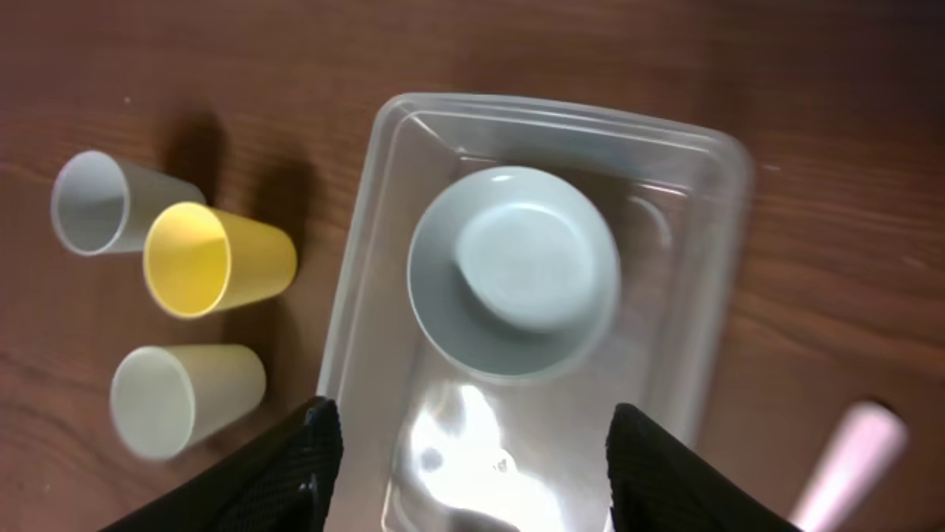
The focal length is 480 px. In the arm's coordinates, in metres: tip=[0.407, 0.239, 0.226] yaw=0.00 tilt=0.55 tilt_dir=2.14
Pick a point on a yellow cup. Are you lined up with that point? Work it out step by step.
Yellow cup: pixel (211, 274)
Where the gripper would land: (573, 336)
Offset right in the picture ≈ -0.258 m
Offset up in the picture ≈ 0.034 m
Picture right, in the arm's axes = (cos(yaw), sin(yaw)) = (cos(0.00), sin(0.00)) = (1.000, 0.000)
Picture up, in the arm's axes = (-sin(yaw), cos(yaw)) = (0.000, 1.000)
Move = offset right × picture right + offset up × picture up = -0.258 × (1.000, 0.000) + 0.034 × (0.000, 1.000) = (-0.258, 0.034) m
New position = tip + move = (0.407, 0.239) + (-0.258, 0.034) = (0.149, 0.273) m
Length of the move = √((-0.258)² + 0.034²) = 0.260 m
Lined up (within 0.02 m)? 0.260 ≥ 0.02, so no
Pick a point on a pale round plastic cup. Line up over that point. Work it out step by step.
Pale round plastic cup: pixel (185, 386)
Where the gripper would land: (573, 336)
Offset right in the picture ≈ -0.266 m
Offset up in the picture ≈ -0.046 m
Picture right, in the arm's axes = (cos(yaw), sin(yaw)) = (cos(0.00), sin(0.00)) = (1.000, 0.000)
Picture up, in the arm's axes = (-sin(yaw), cos(yaw)) = (0.000, 1.000)
Move = offset right × picture right + offset up × picture up = -0.266 × (1.000, 0.000) + (-0.046) × (0.000, 1.000) = (-0.266, -0.046) m
New position = tip + move = (0.407, 0.239) + (-0.266, -0.046) = (0.141, 0.193) m
Length of the move = √((-0.266)² + (-0.046)²) = 0.270 m
Already lined up (within 0.02 m)? 0.270 ≥ 0.02, so no
